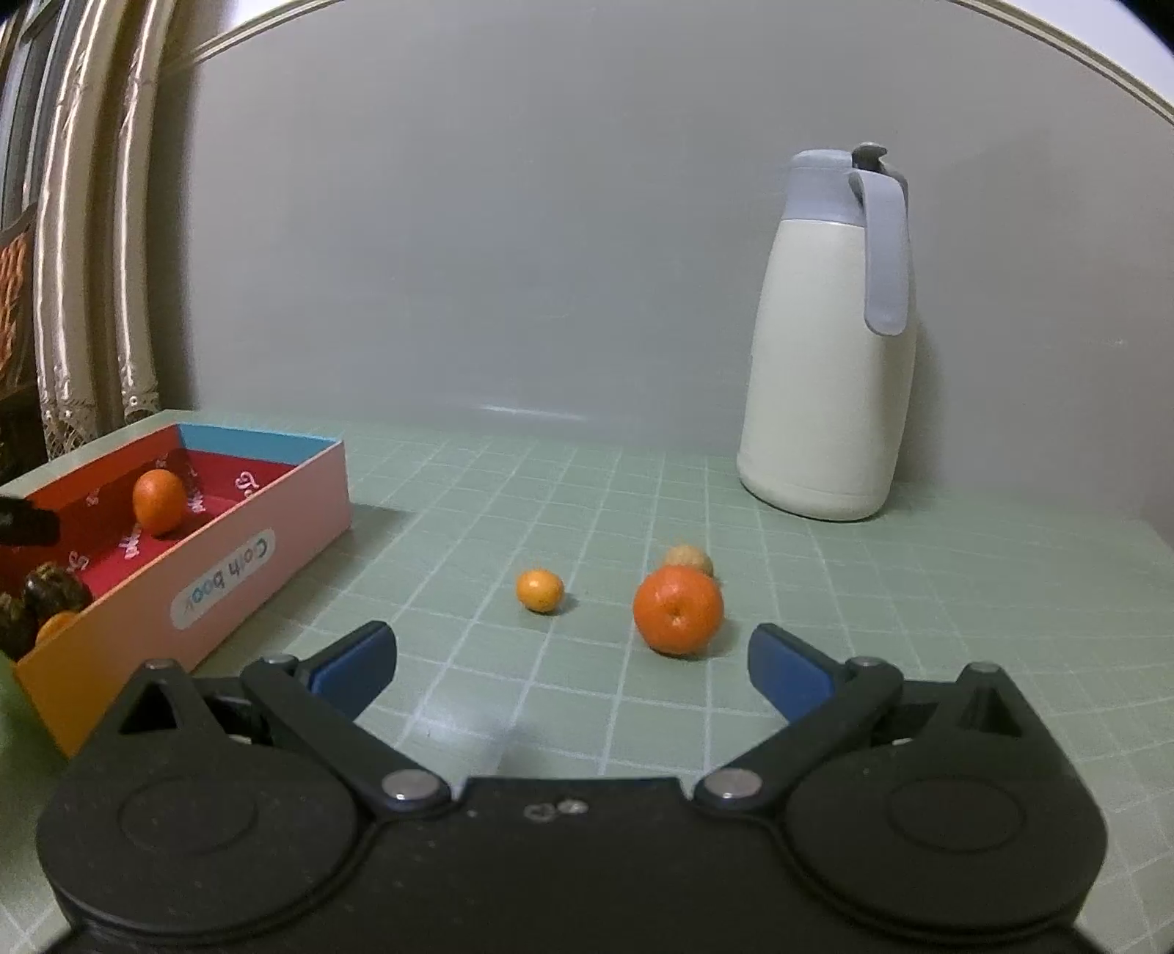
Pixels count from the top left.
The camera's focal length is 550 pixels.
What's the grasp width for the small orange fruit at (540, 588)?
About 2.3 cm
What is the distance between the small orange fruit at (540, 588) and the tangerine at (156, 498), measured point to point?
About 26.7 cm
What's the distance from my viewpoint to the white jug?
About 32.2 cm
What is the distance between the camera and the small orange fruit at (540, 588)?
About 26.2 cm
